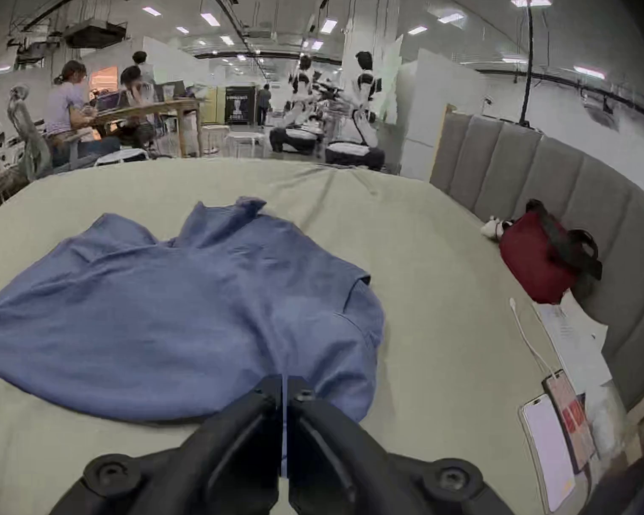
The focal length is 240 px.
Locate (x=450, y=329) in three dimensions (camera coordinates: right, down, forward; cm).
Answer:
(17.1, 9.0, 28.1)

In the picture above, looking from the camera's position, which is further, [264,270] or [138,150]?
[138,150]

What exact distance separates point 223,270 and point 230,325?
0.090 metres

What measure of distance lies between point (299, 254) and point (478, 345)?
0.275 m

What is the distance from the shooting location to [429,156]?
2.732 metres

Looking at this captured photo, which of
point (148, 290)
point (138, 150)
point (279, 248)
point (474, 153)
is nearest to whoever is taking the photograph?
point (148, 290)

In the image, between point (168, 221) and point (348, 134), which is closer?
point (168, 221)

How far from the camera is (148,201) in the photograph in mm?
431

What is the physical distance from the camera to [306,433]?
67mm

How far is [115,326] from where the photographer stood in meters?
0.172

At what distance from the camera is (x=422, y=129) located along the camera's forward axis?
2.556 meters

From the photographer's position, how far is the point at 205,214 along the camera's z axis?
38.6 centimetres

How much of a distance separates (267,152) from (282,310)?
3558 millimetres

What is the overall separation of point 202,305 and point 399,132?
3286 mm

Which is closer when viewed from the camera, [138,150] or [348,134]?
[138,150]

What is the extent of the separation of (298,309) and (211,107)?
7.287 metres

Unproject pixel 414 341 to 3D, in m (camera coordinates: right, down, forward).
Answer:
(0.108, 0.094, 0.255)

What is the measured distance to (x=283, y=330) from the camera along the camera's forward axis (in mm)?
216

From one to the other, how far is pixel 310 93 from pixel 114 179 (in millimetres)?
3216

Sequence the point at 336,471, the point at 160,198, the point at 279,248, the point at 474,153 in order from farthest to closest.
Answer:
the point at 474,153
the point at 160,198
the point at 279,248
the point at 336,471

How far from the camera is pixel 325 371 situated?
18.4 cm

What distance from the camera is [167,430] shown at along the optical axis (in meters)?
0.125

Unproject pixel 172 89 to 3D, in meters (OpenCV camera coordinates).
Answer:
(-1.040, -1.273, 1.264)
